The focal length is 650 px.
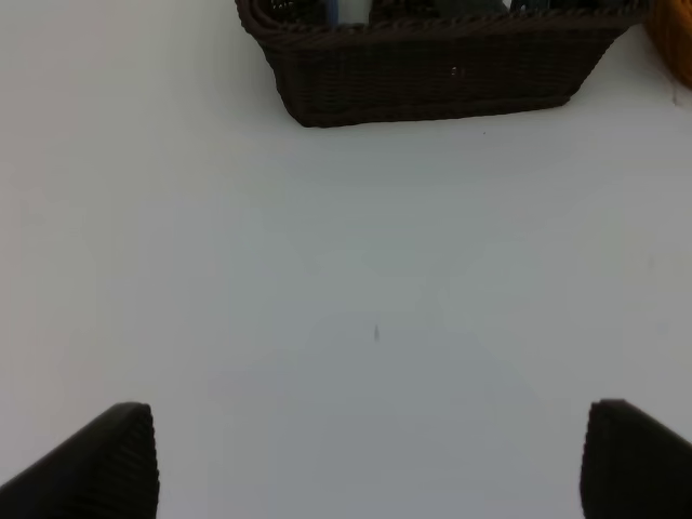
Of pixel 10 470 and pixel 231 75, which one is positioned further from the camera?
pixel 231 75

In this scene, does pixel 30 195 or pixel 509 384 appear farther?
pixel 30 195

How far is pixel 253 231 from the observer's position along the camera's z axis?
1.540 ft

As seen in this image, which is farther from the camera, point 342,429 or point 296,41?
point 296,41

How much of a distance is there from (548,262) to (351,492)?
8.37 inches

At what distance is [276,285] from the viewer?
0.444 m

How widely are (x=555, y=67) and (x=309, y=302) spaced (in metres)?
0.264

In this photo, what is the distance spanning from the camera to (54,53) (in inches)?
22.50

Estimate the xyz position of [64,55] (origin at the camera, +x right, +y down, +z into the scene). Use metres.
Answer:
(-0.247, -0.179, 0.570)

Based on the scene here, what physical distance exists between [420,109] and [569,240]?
0.158 m

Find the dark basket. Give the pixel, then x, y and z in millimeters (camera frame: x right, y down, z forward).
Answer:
(433, 76), at (61, -142, 497)

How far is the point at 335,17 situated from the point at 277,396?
29.1 cm

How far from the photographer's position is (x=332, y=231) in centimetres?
47.2

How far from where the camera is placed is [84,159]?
50.3 centimetres

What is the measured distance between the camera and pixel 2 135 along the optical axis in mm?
513

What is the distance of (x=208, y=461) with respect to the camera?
37.4 cm

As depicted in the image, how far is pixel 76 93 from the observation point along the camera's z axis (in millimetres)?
544

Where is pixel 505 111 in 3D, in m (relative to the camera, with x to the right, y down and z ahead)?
(0.128, -0.127, 0.549)
